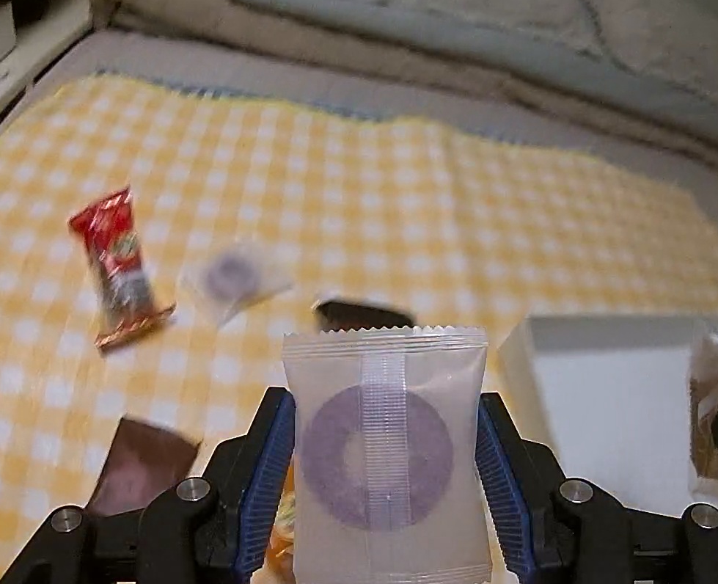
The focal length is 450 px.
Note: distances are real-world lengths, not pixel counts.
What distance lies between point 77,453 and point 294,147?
342 millimetres

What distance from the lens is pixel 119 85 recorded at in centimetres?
42.3

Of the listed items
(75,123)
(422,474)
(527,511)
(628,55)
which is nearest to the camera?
(527,511)

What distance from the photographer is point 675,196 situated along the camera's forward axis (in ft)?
1.84

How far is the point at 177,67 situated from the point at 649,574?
64.6 centimetres

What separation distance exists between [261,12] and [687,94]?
80.0cm

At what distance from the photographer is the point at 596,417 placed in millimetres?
313

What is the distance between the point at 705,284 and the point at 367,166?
447mm

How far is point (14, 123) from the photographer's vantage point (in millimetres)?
341

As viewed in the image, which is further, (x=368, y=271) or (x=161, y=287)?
(x=368, y=271)

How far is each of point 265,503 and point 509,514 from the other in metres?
0.05

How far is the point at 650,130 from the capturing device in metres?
0.69

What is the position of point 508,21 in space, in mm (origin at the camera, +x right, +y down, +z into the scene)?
(243, -445, 626)

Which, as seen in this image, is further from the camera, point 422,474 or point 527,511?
point 422,474

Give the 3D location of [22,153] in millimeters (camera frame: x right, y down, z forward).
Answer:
(-319, -126, 327)

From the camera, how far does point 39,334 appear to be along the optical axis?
0.25 metres

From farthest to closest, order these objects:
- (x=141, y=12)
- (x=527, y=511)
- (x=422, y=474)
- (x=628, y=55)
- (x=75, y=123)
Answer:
(x=628, y=55) → (x=141, y=12) → (x=75, y=123) → (x=422, y=474) → (x=527, y=511)

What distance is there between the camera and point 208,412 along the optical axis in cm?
26.4

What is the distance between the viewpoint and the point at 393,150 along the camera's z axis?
466 mm

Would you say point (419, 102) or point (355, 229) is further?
point (419, 102)

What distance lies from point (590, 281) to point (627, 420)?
151mm

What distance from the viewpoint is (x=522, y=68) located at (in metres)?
0.63

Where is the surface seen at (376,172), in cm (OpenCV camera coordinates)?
(1.7, -12.0, 44.5)
